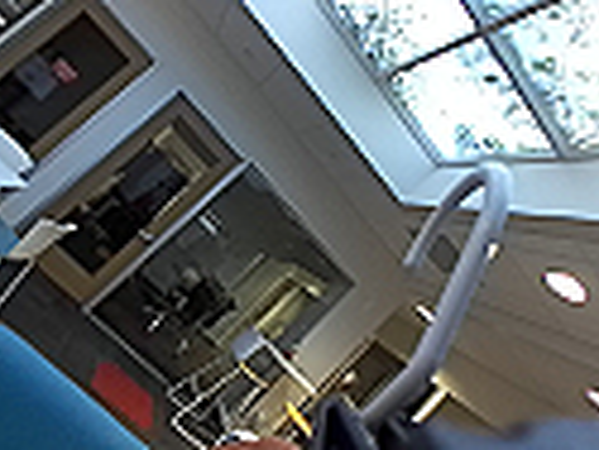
The spot at (55,179) has a depth from the camera of four hundred seventeen centimetres.
Going straight from the spot at (289,189) to the spot at (55,179) covers two hundred forty-six centimetres.
How much farther the spot at (237,323) is than the spot at (567,64) from the camera: two hundred thirty-two centimetres.
Seen from the camera, the spot at (237,198) lies at a depth of five hundred one centimetres.
From the spot at (141,241) to the spot at (567,64) it is four hundred centimetres.
Seen from the camera, the spot at (289,189) lies at a depth of four hundred ninety-seven centimetres.
The estimated depth of the spot at (141,241) from the camera is four hundred fifty-eight centimetres.
